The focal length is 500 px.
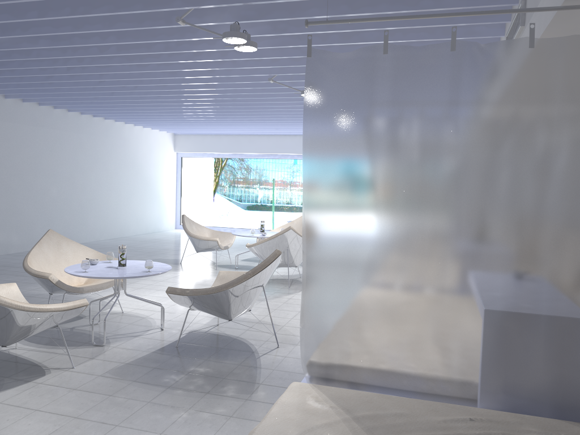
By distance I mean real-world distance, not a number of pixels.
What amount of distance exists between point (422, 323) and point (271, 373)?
1.47 metres

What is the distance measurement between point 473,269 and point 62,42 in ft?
13.8

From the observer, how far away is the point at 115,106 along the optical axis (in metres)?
8.51

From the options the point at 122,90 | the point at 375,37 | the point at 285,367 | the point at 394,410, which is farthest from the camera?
the point at 122,90

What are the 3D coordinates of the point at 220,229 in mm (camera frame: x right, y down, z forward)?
(-1788, 311, 12841)

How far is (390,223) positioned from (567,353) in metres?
0.87

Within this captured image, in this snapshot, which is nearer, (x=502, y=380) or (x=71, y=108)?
(x=502, y=380)

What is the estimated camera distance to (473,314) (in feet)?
6.95

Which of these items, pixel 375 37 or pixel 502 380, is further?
pixel 375 37

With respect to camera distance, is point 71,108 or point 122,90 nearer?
point 122,90

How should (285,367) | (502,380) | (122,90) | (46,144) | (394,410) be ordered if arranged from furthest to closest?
(46,144)
(122,90)
(285,367)
(502,380)
(394,410)

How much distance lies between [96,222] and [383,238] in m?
9.03

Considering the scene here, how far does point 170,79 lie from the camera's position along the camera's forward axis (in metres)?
6.25

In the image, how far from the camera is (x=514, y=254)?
6.63ft

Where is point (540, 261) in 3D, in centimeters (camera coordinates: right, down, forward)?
(101, 18, 202)

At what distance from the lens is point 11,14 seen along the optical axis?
3.90 meters

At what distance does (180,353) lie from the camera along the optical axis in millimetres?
3664

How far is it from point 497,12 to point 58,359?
334 centimetres

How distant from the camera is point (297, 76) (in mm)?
5794

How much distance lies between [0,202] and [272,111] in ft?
14.9

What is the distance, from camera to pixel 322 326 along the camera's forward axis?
7.52 ft

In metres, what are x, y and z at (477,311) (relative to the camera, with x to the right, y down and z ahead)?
(0.79, 0.40, 2.11)

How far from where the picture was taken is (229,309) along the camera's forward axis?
12.2 ft
